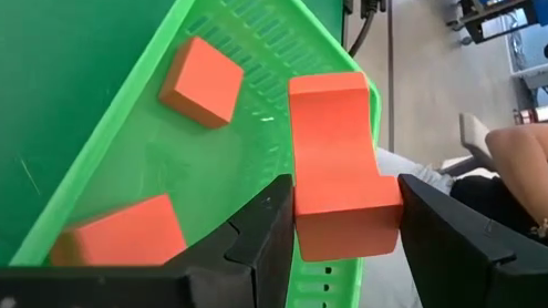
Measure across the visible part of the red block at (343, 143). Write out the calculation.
Actual size ≈ 6.2 cm
Edge pixels: (338, 74), (352, 257)
Size in the image = √((352 − 338)² + (257 − 74)²) = 184 px
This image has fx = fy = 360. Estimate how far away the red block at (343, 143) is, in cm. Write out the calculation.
Distance from the camera = focal length × actual size ÷ size in the image = 360 × 6.2 ÷ 184 = 12.1 cm
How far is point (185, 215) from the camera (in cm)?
15.8
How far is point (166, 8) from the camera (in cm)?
17.5
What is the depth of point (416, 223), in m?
0.085
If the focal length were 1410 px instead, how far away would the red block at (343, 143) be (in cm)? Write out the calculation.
Distance from the camera = focal length × actual size ÷ size in the image = 1410 × 6.2 ÷ 184 = 47.5 cm
